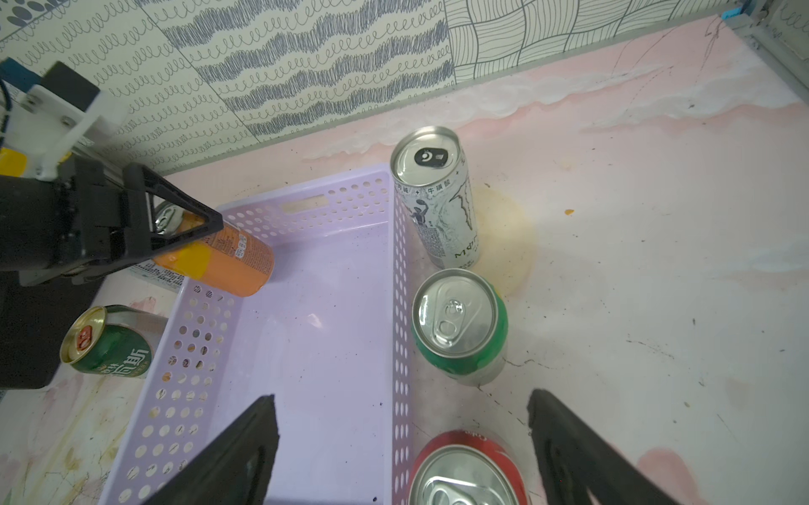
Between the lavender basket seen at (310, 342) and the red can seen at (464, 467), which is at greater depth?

The lavender basket is deeper.

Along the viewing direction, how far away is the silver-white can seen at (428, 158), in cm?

Depth: 20.7 centimetres.

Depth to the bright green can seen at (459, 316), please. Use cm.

18.1 centimetres from the camera.

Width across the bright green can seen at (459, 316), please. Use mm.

Probably around 60 millimetres.

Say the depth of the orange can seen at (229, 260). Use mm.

The depth is 299 millimetres.

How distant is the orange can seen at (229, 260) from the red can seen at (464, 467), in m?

It's about 0.280 metres.

